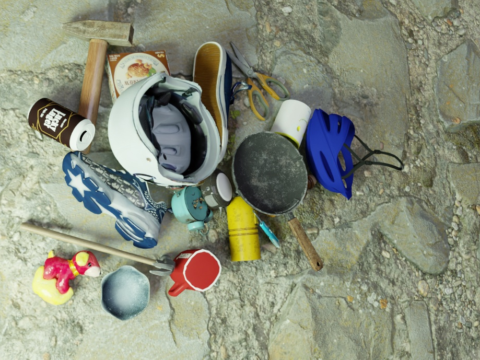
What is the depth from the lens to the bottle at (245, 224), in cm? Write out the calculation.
Edge pixels: (239, 196), (245, 261)
True size across the line of sight: about 15.4 cm
Apparent size = sqrt((245 - 239)^2 + (261 - 196)^2) = 65 px
Focal length: about 480 px
Distance from the camera = focal length * true size / apparent size = 480 * 15.4 / 65 = 113.7 cm
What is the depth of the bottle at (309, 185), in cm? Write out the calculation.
Edge pixels: (312, 175), (273, 217)
True size across the line of sight: about 14.3 cm
Apparent size = sqrt((312 - 273)^2 + (217 - 175)^2) = 57 px
Distance from the camera = focal length * true size / apparent size = 480 * 14.3 / 57 = 120.4 cm
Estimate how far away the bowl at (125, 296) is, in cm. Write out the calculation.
Edge pixels: (125, 265), (125, 320)
True size across the line of sight: about 11.6 cm
Apparent size = 320 - 265 = 55 px
Distance from the camera = focal length * true size / apparent size = 480 * 11.6 / 55 = 101.2 cm
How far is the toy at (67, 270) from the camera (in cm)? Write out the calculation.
Edge pixels: (34, 275), (99, 275)
True size across the line of sight: about 13.3 cm
Apparent size = 99 - 34 = 65 px
Distance from the camera = focal length * true size / apparent size = 480 * 13.3 / 65 = 98.2 cm
